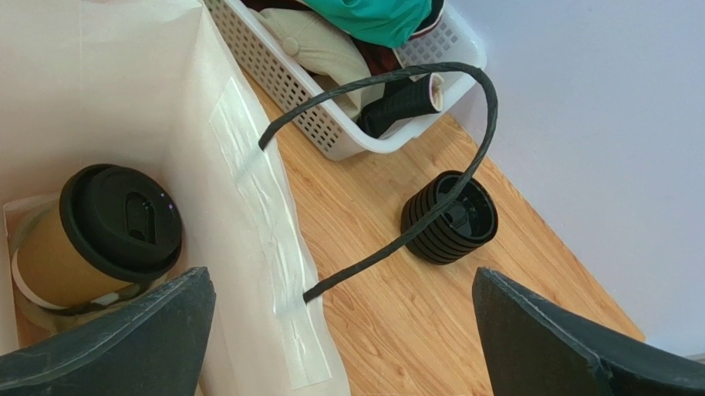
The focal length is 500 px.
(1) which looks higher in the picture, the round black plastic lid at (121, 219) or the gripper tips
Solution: the round black plastic lid at (121, 219)
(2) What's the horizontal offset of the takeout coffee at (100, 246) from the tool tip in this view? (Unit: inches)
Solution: 6.1 inches left
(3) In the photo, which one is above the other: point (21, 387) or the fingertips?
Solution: the fingertips
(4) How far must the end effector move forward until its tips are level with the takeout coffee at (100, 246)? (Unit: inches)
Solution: roughly 4.2 inches
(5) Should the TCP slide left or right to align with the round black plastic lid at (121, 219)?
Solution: left
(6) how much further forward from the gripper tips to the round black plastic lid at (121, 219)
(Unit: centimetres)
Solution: roughly 12.8 centimetres
